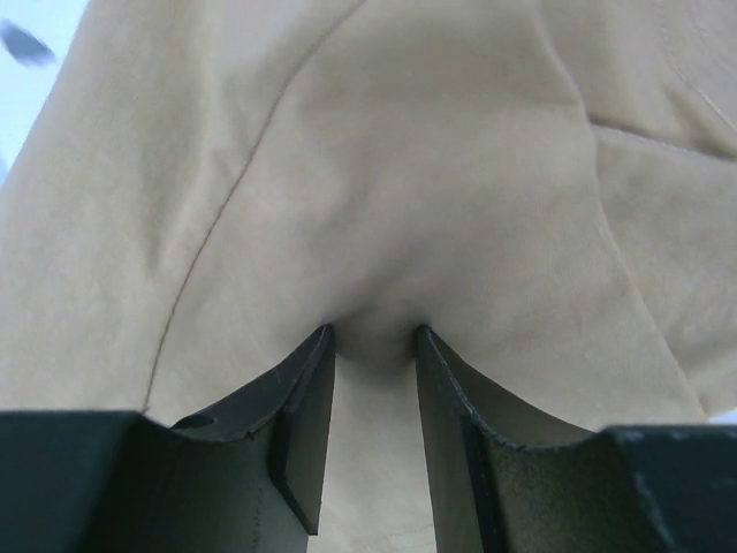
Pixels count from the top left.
Question: distance camera the tan t-shirt at (403, 173)
(Unit: cm)
Answer: 14.0

Question: What's the distance to the surface at (612, 290) from the camera position? (Unit: cm)
Answer: 14.6

Question: At what distance from the camera does the surface at (605, 318) appear? (Unit: cm)
Answer: 14.8

Question: Let me know the depth of the surface at (9, 366). (Unit: cm)
Answer: 16.7

Question: For this image, is the surface at (119, 50) less than 30 centimetres away from the camera? Answer yes or no.
Answer: yes

Question: How far is the surface at (439, 70) from me, looking through this camera? (Unit: cm)
Answer: 13.1

Question: Tell me the distance between the camera and the surface at (409, 143). (Unit: cm)
Answer: 13.8

Question: What distance is the surface at (494, 137) from the camera at? (Unit: cm)
Answer: 13.6

